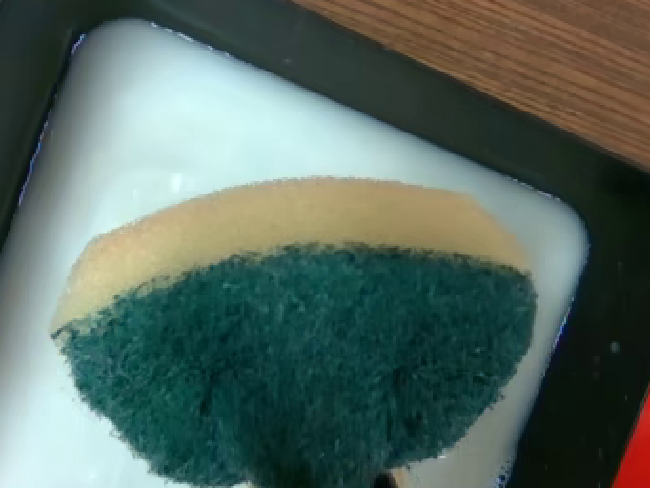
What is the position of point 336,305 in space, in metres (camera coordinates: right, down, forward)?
(0.001, 0.007, 0.067)

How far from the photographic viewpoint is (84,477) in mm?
180

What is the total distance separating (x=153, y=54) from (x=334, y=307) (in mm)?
134

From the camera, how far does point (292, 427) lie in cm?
7.0

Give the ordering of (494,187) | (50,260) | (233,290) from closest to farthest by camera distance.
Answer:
1. (233,290)
2. (50,260)
3. (494,187)

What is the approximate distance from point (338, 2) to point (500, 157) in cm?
6.7

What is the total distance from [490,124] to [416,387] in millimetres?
111

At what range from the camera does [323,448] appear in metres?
0.07

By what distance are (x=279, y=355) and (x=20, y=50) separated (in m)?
0.12

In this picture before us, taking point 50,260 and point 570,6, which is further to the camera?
point 570,6

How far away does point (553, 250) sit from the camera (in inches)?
7.98

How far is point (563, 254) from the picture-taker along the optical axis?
0.667 ft

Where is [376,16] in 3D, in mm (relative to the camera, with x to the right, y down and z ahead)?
(16, -70, 193)

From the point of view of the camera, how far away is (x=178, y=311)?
65mm

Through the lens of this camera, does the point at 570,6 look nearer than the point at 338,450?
No

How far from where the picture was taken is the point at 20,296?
174mm

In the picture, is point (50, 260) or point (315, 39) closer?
point (315, 39)

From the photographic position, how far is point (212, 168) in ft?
0.60

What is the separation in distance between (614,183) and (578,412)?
0.07 meters

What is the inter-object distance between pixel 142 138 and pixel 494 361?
133 millimetres

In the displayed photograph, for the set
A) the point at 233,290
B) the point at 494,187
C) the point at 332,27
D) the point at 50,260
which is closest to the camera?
the point at 233,290

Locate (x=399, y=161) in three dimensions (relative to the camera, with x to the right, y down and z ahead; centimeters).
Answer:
(2.3, -2.5, 19.2)

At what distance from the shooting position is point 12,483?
0.578 feet
